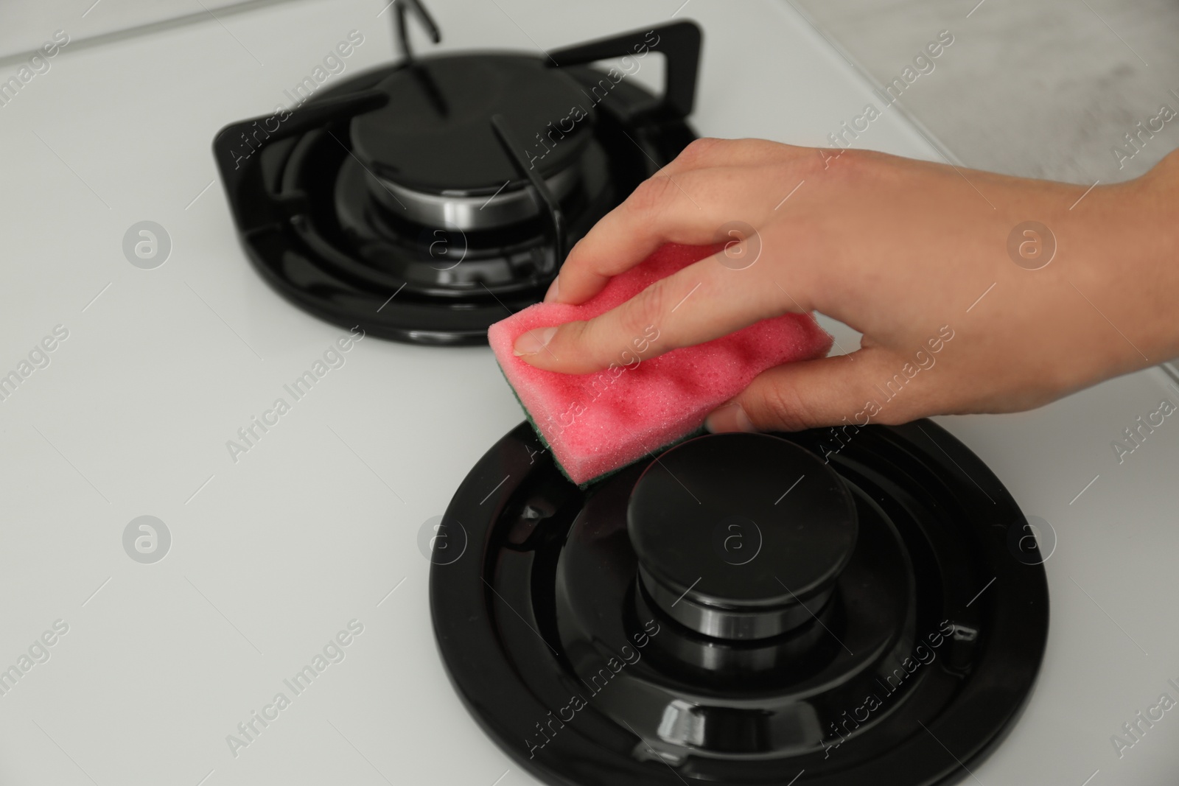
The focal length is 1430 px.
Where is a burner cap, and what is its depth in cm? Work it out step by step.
Location: (460, 123)
Opposite edges: (351, 137), (589, 106)
Apparent size = √((589 − 351)² + (137 − 106)²) = 240 px
Real size ≈ 9.1 cm
Distance from the camera = focal length × real size / apparent size = 1430 × 9.1 / 240 = 54.2 cm
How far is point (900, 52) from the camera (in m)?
0.628
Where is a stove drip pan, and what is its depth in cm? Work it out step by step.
Location: (451, 177)
Opposite edges: (245, 247), (695, 88)
Apparent size = √((695 − 245)² + (247 − 88)²) = 477 px
Real size ≈ 17.9 cm
Distance from the camera = focal length × real size / apparent size = 1430 × 17.9 / 477 = 53.7 cm
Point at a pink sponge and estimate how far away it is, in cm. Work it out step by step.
Location: (636, 382)
Opposite edges: (522, 403), (822, 330)
Apparent size = √((822 − 522)² + (403 − 330)²) = 309 px
Real size ≈ 10.1 cm
Distance from the camera = focal length × real size / apparent size = 1430 × 10.1 / 309 = 46.7 cm
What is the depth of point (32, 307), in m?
0.527
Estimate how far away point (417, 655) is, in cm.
43.7
